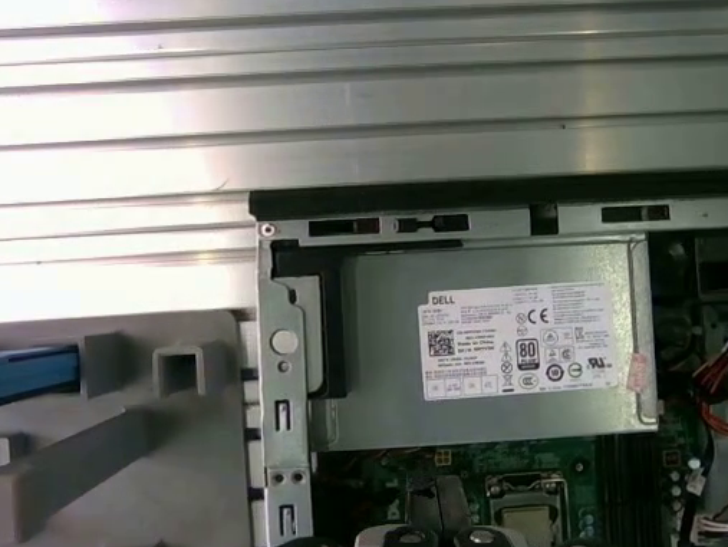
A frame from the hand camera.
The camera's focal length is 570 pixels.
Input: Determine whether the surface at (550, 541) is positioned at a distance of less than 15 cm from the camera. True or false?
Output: false
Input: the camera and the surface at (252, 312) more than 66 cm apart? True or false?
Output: false
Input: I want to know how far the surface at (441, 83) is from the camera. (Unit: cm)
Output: 38.6 cm
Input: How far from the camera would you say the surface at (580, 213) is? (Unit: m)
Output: 0.211 m
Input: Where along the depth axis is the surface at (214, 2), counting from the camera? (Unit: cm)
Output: 39.4 cm
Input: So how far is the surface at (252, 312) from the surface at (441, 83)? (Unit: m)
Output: 0.201 m
